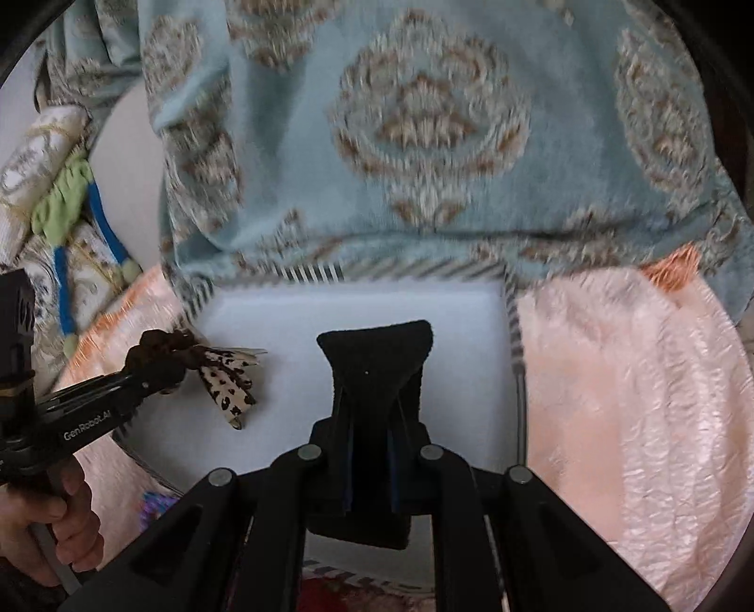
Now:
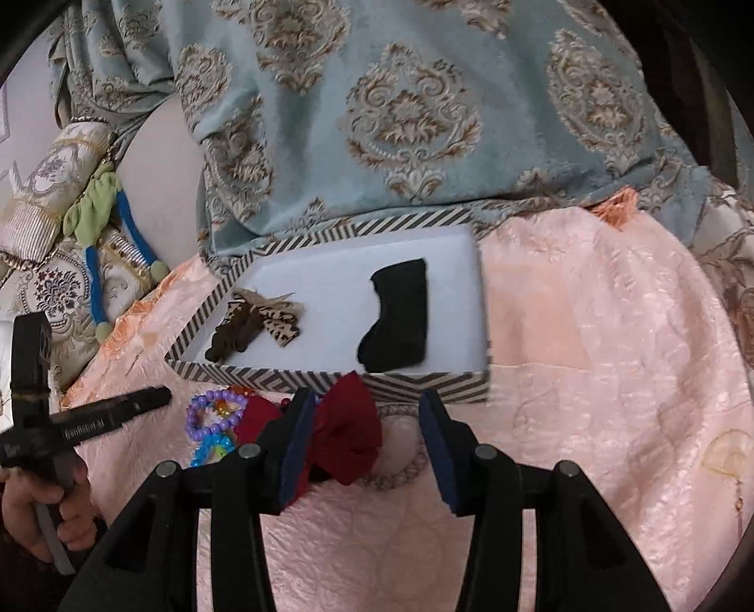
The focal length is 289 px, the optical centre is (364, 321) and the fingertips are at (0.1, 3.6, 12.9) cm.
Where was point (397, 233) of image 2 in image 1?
[397, 282]
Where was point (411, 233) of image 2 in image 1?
[417, 283]
